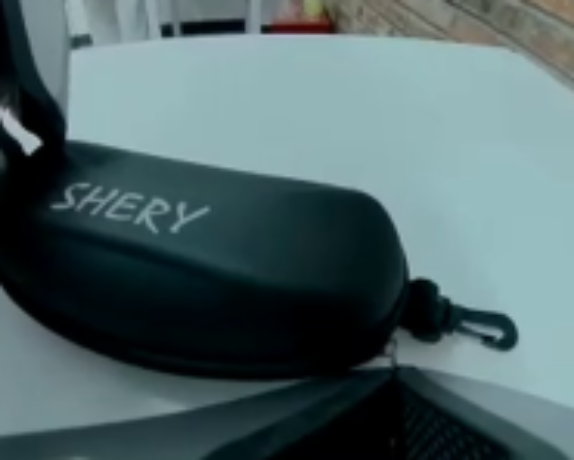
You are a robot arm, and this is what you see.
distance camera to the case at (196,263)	9.0 centimeters
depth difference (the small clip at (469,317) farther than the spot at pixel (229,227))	3.6 centimeters
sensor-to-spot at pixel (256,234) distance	9.7 centimeters
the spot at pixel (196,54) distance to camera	31.3 centimeters
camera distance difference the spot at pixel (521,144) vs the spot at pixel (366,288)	12.8 centimeters
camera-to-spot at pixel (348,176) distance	19.9 centimeters
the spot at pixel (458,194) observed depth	18.5 centimeters
